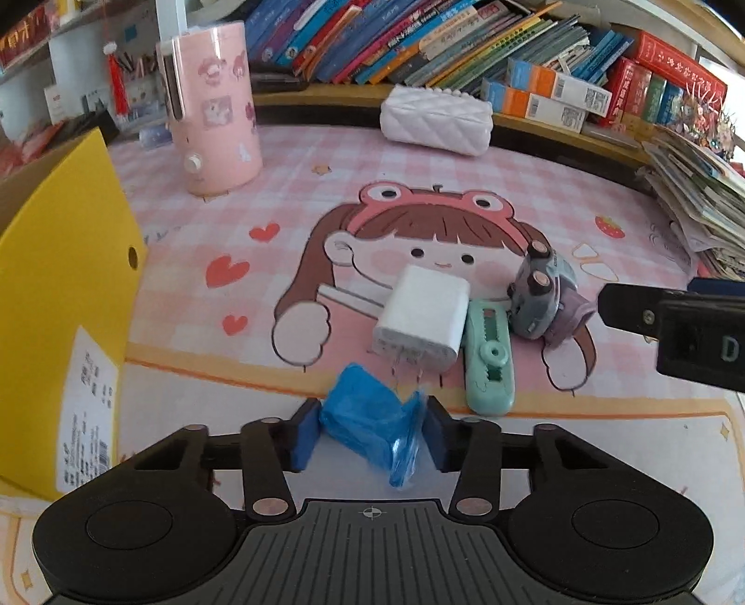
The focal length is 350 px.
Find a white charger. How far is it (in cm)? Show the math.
Position in the image: (424, 321)
Edges: (384, 305), (462, 330)
Apparent span = √((462 - 384)² + (330 - 305)²) = 82 px
Real span ≈ 4.2 cm
Distance = focal length × real span / apparent span = 350 × 4.2 / 82 = 17.9 cm
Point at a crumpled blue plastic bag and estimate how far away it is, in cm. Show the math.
Position in the image: (368, 414)
Edges: (324, 402), (417, 444)
Apparent span = √((417 - 324)² + (444 - 402)²) = 102 px
Real span ≈ 4.3 cm
Distance = focal length × real span / apparent span = 350 × 4.3 / 102 = 14.8 cm
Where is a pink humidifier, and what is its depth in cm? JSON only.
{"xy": [214, 107], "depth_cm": 22.9}
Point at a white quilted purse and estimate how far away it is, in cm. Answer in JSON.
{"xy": [438, 119], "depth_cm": 31.7}
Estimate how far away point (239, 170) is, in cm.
28.7
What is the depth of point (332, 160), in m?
0.334
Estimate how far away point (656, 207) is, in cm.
34.4
